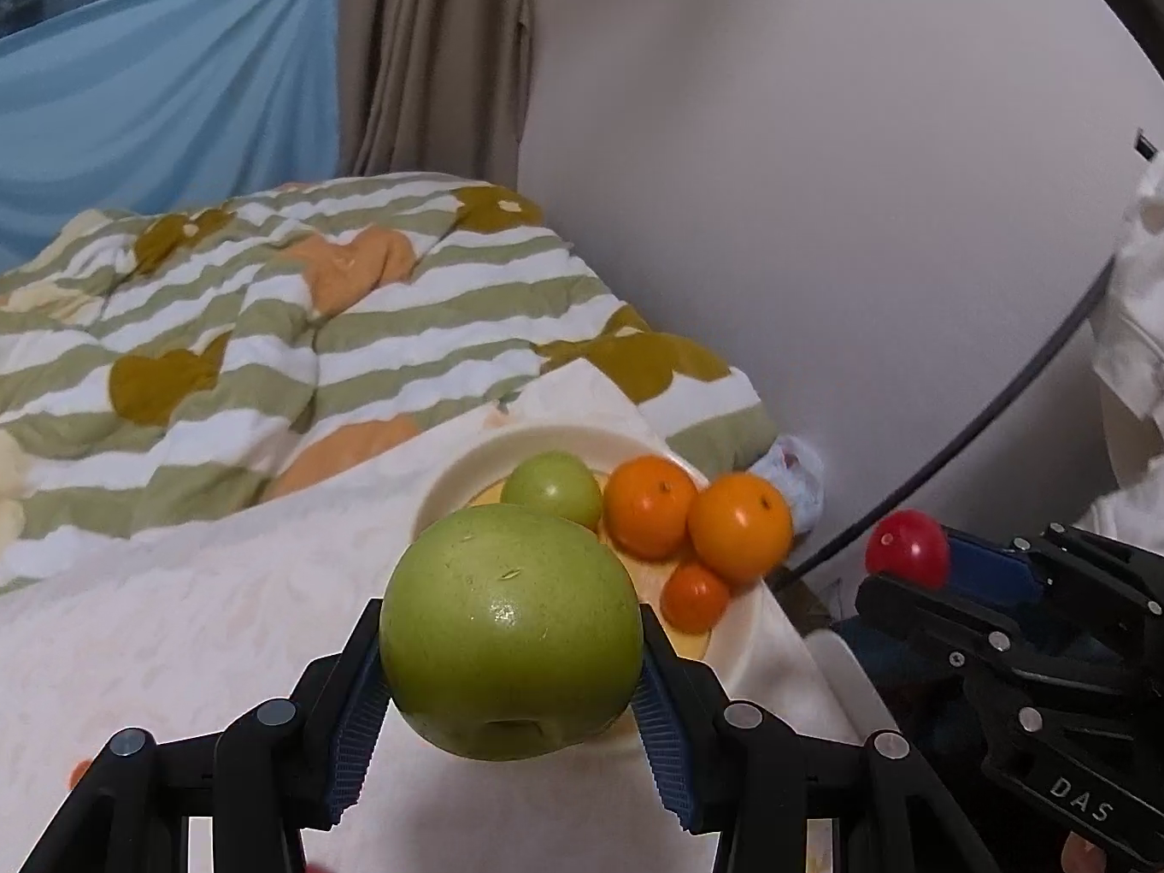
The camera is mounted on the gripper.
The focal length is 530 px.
Input: Is the green fruit at (513, 628) too wide for the fingers, given they open to 3 inches? Return JSON.
Output: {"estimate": false}
Input: Image-space vertical direction needed to move the green fruit at (513, 628) onto the small orange fruit at (650, 493): up or down? Return JSON.
Output: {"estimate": "up"}
Input: Suppose the small orange fruit at (650, 493) doesn't move. Would the green fruit at (513, 628) have to travel farther from the camera or closer to the camera to reach it? Return JSON.
Output: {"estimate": "farther"}
